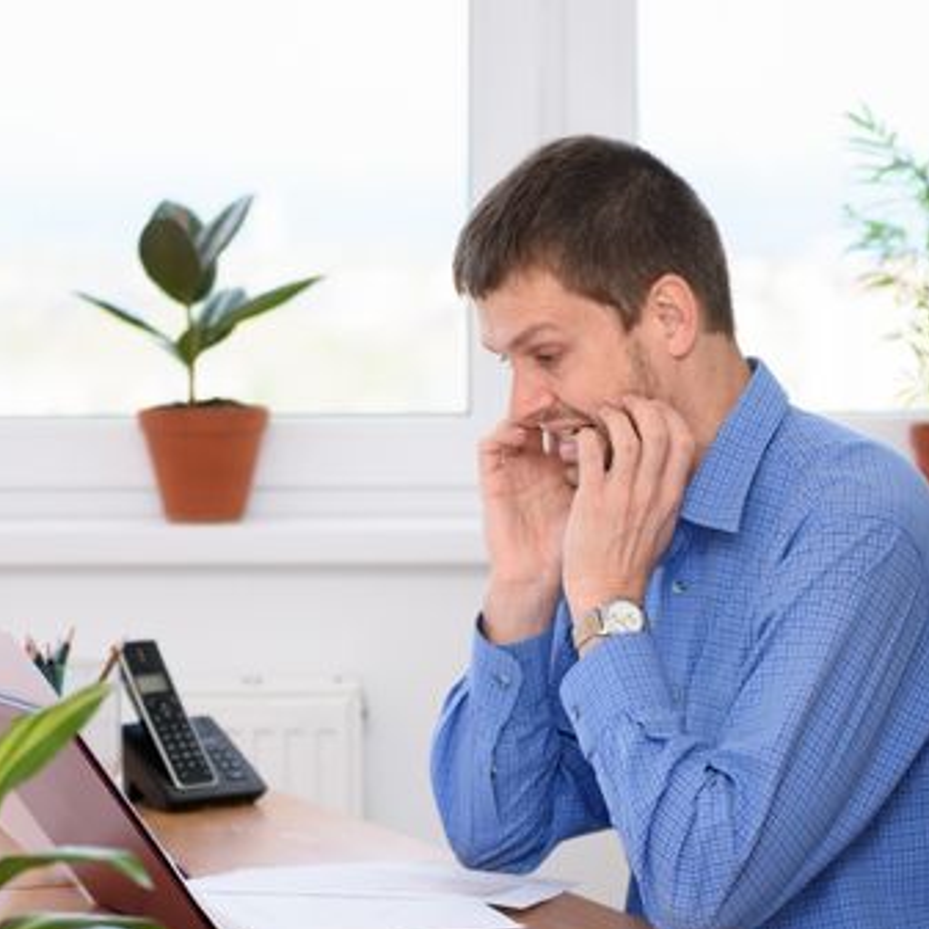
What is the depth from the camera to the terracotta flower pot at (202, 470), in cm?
334.6
